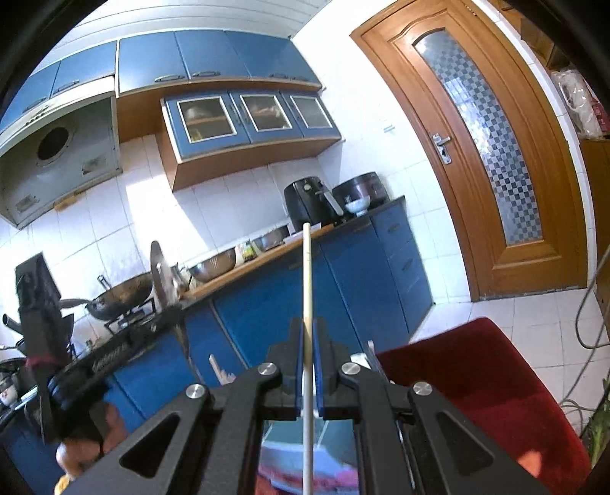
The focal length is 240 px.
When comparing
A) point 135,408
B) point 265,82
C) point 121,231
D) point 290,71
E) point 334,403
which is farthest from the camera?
point 290,71

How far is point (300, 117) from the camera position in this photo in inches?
48.53

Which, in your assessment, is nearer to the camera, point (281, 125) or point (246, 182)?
point (281, 125)

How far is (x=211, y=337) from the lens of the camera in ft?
2.054

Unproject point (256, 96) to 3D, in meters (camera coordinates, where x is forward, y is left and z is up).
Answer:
(1.063, 0.281, 0.961)

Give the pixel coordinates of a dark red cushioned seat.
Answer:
(492, 384)

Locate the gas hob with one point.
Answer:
(131,318)

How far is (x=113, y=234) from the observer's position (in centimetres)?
84.8

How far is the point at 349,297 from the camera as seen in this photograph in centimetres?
97.1

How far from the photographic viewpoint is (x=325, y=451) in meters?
0.130

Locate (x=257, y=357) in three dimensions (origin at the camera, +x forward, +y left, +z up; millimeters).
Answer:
(697, 156, -298)

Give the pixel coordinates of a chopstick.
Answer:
(307, 274)

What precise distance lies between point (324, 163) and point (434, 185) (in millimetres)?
852

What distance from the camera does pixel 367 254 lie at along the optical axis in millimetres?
1080

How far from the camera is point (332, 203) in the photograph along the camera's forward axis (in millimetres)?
1130

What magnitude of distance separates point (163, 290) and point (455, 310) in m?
1.569

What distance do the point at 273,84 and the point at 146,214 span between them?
104.5 centimetres

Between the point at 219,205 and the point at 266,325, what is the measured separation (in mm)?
791

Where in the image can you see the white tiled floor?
[506, 320]

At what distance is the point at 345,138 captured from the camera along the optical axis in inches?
56.94

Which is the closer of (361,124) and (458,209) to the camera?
(458,209)
